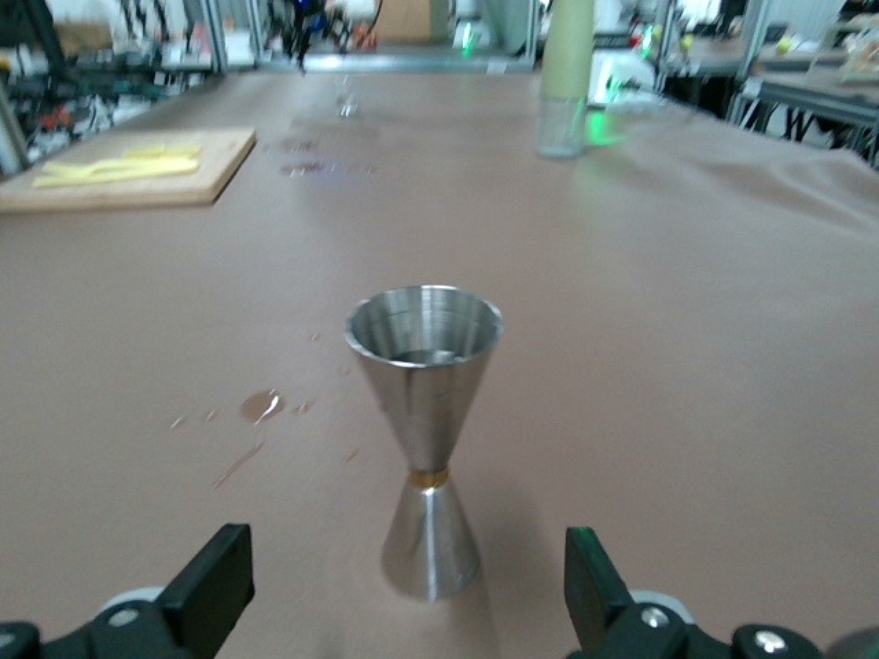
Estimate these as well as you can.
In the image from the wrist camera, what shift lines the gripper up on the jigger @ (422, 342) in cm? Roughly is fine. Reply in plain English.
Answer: In the wrist camera view, aligning the jaws with the jigger @ (422, 342) takes a move of 0 cm to the right and 6 cm up.
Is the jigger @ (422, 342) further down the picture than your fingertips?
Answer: No.
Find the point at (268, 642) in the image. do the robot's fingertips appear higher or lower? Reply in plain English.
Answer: The robot's fingertips are higher in the image.
